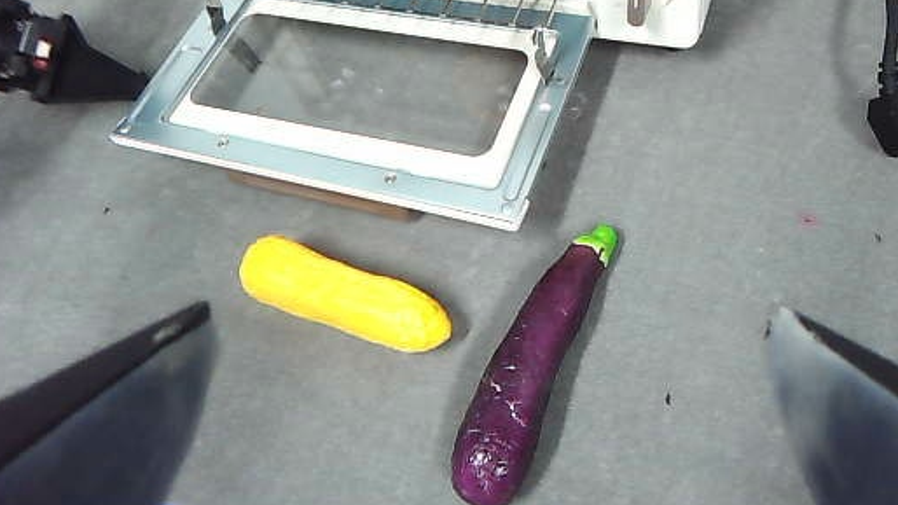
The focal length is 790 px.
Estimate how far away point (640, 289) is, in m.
0.439
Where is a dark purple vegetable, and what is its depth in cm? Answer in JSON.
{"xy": [498, 435], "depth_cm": 36.8}
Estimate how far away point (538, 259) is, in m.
0.462
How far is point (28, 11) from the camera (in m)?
0.536
